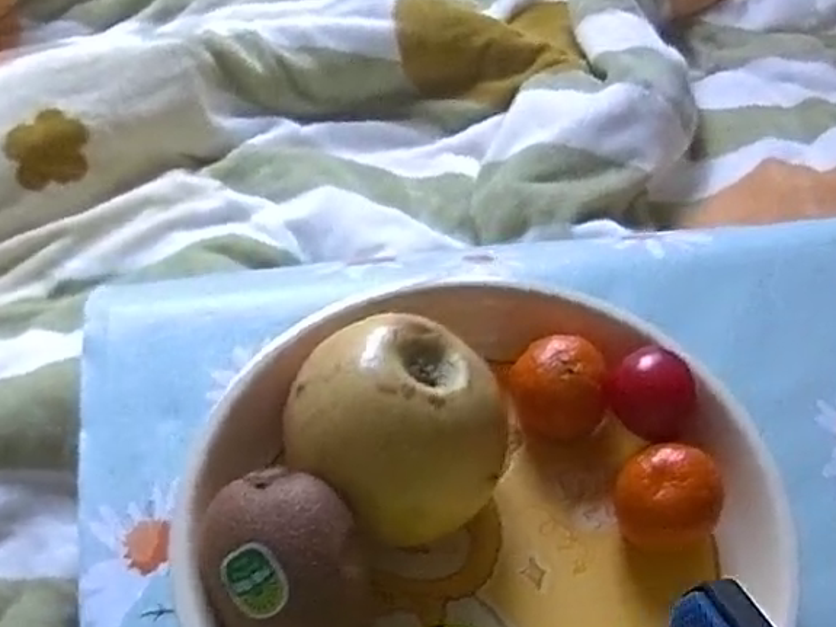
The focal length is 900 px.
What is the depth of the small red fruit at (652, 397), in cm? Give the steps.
Real size ≈ 3.2 cm
Edges: (652, 346), (652, 441)
Size in pixels = 441 - 346 = 95 px
Distance = focal length × real size / size in pixels = 900 × 3.2 / 95 = 30.3 cm
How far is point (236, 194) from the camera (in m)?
0.65
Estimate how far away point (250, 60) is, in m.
0.70
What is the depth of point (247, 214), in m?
0.62
